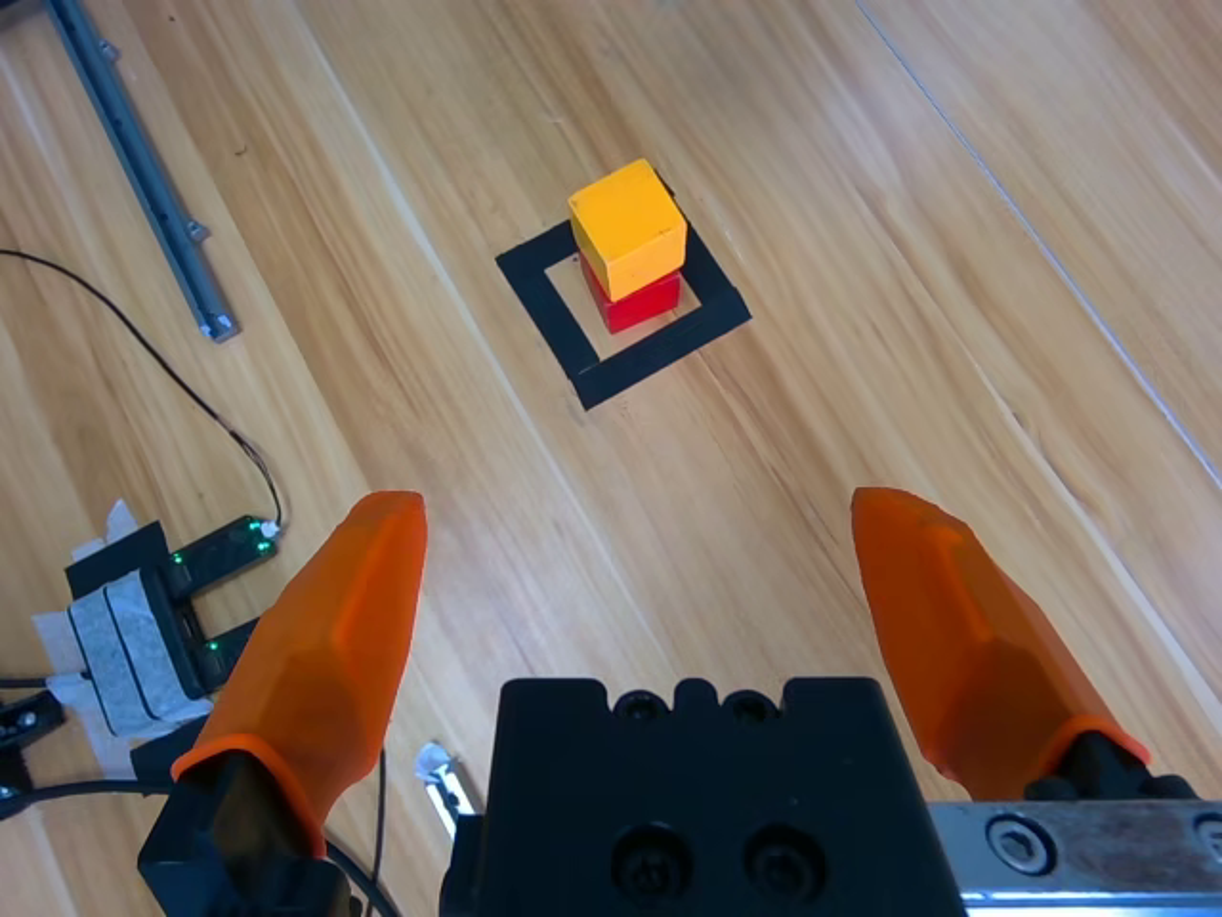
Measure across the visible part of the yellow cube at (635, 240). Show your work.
True size ~ 5.2 cm
Endpoints: (601, 179), (657, 279)
Size in the image = sqrt((657 - 601)**2 + (279 - 179)**2) = 115 px
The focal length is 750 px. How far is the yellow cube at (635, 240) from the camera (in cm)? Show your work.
Distance = focal length * true size / size in the image = 750 * 5.2 / 115 = 33.9 cm
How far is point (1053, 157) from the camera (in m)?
0.406
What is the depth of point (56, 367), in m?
0.416
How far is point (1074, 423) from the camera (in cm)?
38.2
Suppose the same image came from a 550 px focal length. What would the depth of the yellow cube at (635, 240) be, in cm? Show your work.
Distance = focal length * true size / size in the image = 550 * 5.2 / 115 = 24.9 cm
